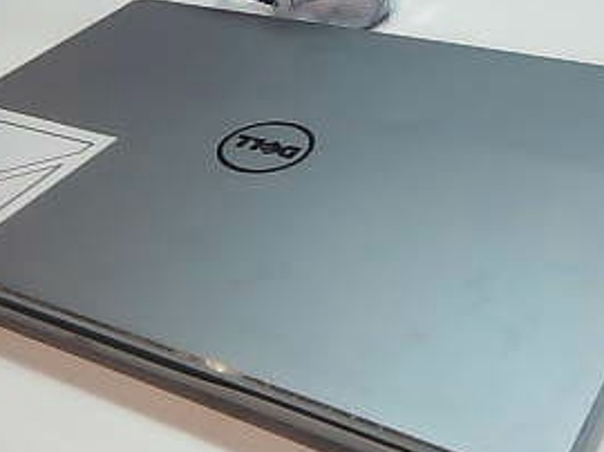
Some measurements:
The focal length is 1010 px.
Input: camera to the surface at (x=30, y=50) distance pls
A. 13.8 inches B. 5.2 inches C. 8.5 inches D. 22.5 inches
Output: D
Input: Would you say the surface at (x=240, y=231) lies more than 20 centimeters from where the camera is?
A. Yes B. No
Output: A
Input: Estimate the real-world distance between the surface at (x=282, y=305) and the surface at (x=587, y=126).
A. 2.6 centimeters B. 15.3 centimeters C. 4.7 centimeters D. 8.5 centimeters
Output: B
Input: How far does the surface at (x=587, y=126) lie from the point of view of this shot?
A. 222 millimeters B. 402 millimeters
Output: B
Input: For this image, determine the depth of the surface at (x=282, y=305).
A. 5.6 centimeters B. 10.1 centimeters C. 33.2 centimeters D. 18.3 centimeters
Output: C
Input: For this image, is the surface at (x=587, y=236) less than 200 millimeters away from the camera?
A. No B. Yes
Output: A
